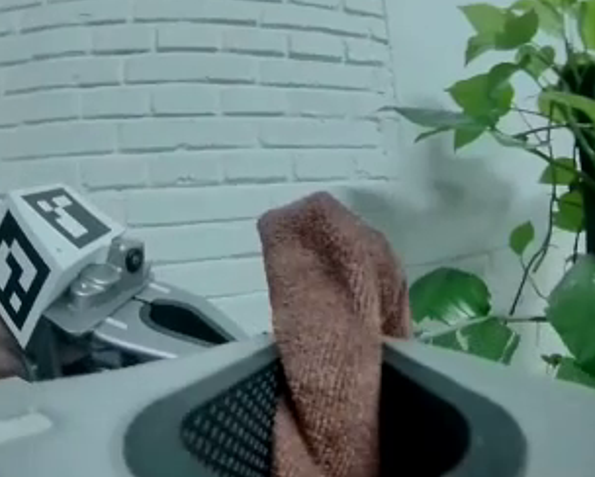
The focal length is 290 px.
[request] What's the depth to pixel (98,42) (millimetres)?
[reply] About 430 mm from the camera.
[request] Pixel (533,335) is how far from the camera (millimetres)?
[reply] Depth: 741 mm.
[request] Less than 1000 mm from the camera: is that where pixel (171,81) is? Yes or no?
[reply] yes
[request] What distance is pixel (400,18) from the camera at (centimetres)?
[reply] Roughly 55.5 cm.
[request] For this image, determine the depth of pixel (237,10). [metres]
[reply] About 0.480 m from the camera.
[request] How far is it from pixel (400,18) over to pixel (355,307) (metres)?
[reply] I get 0.750 m.
